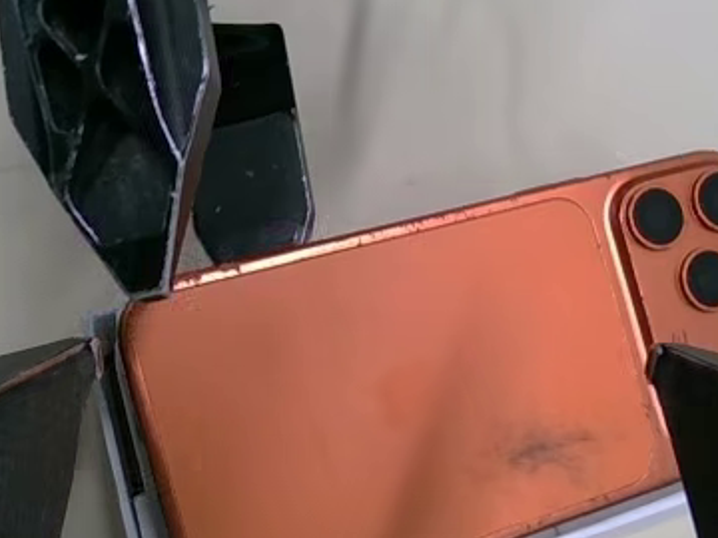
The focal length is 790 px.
The distance from the camera to the phone at (x=387, y=403) comes out to 15.7 cm.
The distance from the camera to the surface at (x=334, y=411) comes out to 15.4 cm.
The distance from the camera to the surface at (x=160, y=100) comes out to 8.8 cm.
